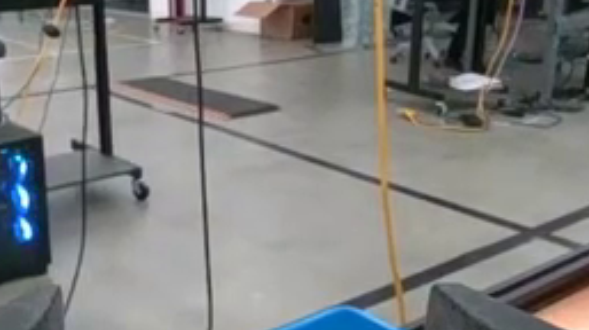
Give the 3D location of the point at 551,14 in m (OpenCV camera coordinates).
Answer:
(1.127, -0.672, 3.560)

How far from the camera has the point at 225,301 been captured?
5.834 ft

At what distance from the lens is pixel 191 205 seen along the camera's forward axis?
2.407 m

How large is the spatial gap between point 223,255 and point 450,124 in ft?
5.269

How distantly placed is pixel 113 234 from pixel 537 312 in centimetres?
179.9

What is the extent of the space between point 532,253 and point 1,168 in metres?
1.457

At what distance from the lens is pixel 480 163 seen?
9.312ft

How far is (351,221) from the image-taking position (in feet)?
7.474

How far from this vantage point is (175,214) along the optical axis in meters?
2.316

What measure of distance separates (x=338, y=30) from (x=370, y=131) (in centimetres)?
176.6

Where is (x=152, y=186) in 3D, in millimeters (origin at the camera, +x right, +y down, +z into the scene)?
(-500, 76, 2549)

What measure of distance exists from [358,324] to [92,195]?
217.2 cm

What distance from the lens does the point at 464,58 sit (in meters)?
3.805

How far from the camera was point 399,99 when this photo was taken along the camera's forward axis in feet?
12.045

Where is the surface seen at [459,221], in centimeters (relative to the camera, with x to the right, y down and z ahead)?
(48.4, 17.0, 234.5)

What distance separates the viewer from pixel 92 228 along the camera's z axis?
2190mm

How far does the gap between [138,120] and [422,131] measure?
1211 millimetres

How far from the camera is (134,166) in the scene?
8.048 feet
